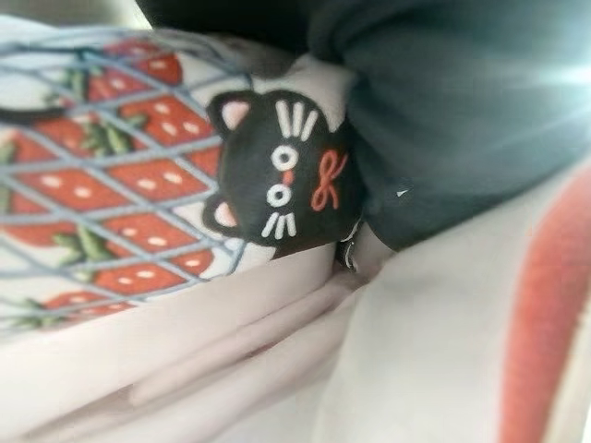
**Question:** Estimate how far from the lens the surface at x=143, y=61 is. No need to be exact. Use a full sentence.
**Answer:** Looking through the camera, the surface at x=143, y=61 is about 6cm away.

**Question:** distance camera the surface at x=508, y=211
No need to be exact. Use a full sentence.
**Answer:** In camera coordinates, the surface at x=508, y=211 has a depth of 6cm.

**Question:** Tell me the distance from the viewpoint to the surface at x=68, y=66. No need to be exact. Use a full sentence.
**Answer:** The scene depth at the surface at x=68, y=66 is 5cm.

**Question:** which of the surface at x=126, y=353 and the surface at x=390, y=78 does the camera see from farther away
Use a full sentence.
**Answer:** Seen from the camera, of the surface at x=126, y=353 and the surface at x=390, y=78 the further one is the surface at x=126, y=353.

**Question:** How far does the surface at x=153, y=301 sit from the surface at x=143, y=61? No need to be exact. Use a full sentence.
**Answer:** The Euclidean distance from the surface at x=143, y=61 to the surface at x=153, y=301 measures 5cm.

